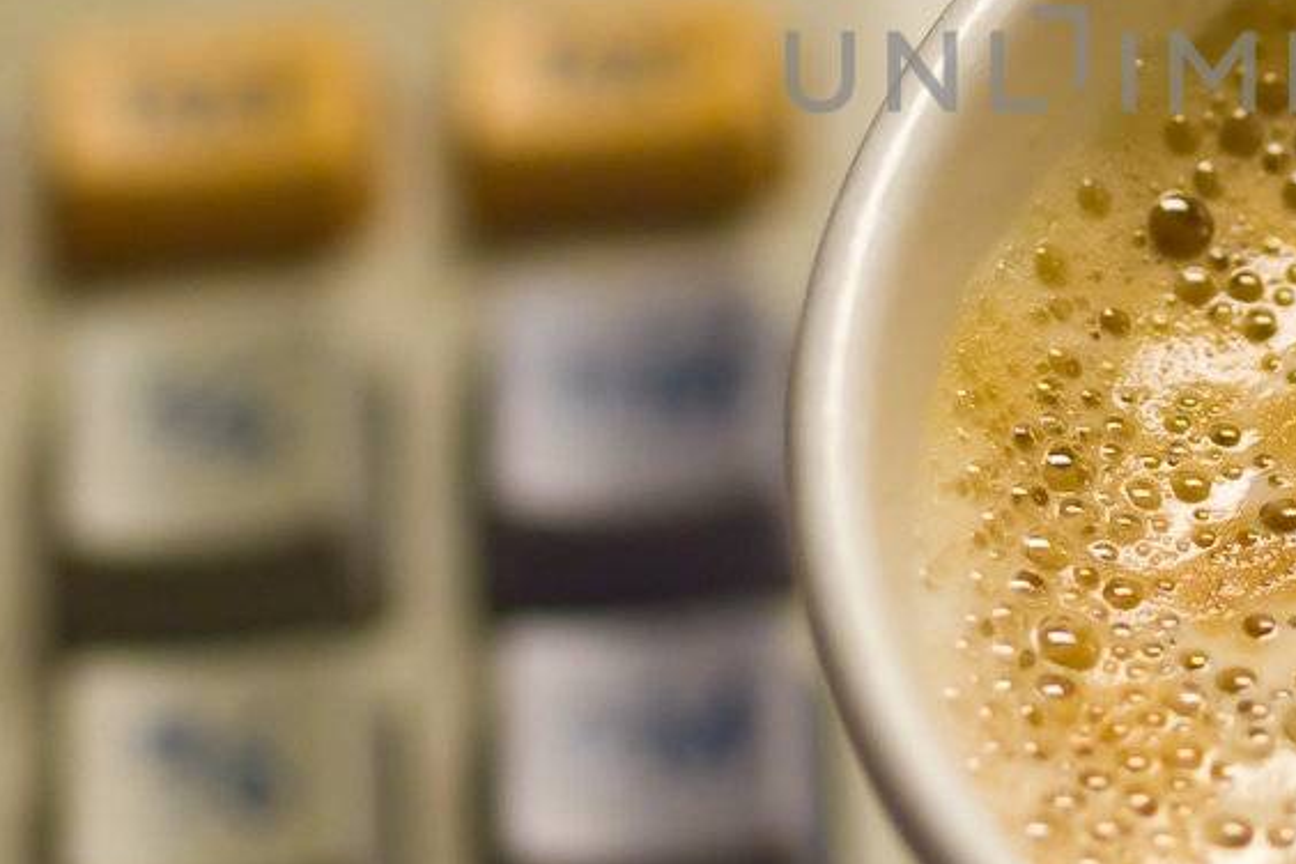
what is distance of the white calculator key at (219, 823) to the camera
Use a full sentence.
The white calculator key at (219, 823) lies at roughly 263 mm from the camera.
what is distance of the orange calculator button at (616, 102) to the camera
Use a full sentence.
The orange calculator button at (616, 102) lies at roughly 281 mm from the camera.
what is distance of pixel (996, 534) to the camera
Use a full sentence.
Pixel (996, 534) lies at roughly 211 mm from the camera.
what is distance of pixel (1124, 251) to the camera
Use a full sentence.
Pixel (1124, 251) lies at roughly 219 mm from the camera.
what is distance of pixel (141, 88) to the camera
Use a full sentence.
Pixel (141, 88) lies at roughly 282 mm from the camera.
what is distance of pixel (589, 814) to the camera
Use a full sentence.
Pixel (589, 814) lies at roughly 264 mm from the camera.
